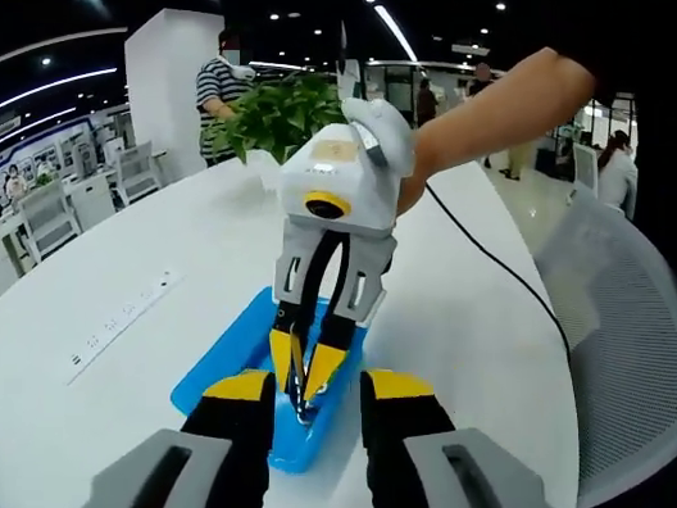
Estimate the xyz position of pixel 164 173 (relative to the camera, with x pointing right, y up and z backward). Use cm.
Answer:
(-187.3, 87.7, -241.2)

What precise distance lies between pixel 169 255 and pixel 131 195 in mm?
2229

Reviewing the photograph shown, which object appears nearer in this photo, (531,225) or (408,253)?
(408,253)

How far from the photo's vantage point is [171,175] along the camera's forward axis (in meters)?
2.504

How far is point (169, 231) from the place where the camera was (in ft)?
1.813

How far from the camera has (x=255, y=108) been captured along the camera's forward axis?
57.5 cm

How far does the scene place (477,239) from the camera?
47.5cm

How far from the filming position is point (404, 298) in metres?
0.348

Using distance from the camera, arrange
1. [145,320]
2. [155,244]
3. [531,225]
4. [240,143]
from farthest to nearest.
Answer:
1. [531,225]
2. [240,143]
3. [155,244]
4. [145,320]

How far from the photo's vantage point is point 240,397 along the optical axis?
0.269 ft

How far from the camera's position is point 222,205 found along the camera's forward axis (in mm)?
668

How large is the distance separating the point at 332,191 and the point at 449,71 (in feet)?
20.626

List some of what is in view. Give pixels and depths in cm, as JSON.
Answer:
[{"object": "container", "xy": [222, 362], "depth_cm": 22.4}, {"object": "tweezers", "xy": [299, 393], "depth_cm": 18.0}]

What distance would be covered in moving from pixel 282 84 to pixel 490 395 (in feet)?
2.566

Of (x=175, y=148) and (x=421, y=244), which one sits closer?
(x=421, y=244)

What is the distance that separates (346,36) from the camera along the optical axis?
4.871 ft

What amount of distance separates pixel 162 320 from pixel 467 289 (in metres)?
0.430

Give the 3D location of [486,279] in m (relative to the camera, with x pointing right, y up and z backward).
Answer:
(0.227, -0.038, -0.370)
